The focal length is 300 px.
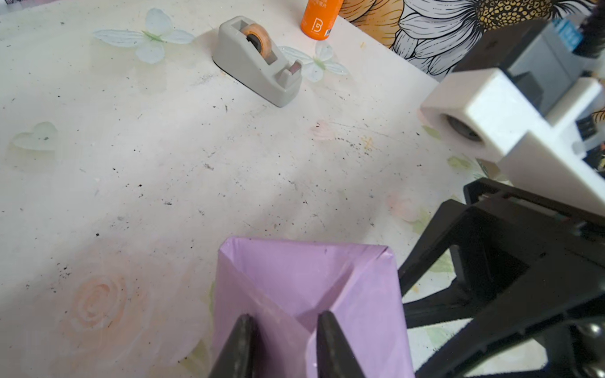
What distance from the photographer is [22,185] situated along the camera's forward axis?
239mm

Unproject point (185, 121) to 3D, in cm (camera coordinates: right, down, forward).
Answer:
(-13.1, -7.2, 32.6)

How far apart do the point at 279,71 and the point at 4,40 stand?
0.31 m

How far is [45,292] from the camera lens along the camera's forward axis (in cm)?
21.2

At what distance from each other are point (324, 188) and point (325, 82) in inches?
7.09

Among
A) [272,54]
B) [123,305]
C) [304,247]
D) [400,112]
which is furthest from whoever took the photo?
[400,112]

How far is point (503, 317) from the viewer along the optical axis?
0.418 feet

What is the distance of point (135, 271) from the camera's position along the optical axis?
238 millimetres

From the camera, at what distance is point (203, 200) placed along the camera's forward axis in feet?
0.94

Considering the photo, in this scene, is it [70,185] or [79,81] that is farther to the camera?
[79,81]

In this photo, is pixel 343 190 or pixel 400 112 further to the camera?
pixel 400 112

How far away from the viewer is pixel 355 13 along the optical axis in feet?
2.04

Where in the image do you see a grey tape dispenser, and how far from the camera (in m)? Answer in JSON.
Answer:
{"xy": [258, 63], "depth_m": 0.360}

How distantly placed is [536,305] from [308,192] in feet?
0.75

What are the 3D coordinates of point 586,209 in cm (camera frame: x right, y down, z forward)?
(12.9, 0.8, 14.5)

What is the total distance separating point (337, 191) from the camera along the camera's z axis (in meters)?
0.35

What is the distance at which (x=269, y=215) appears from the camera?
0.991ft

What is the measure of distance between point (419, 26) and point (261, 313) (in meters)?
0.64
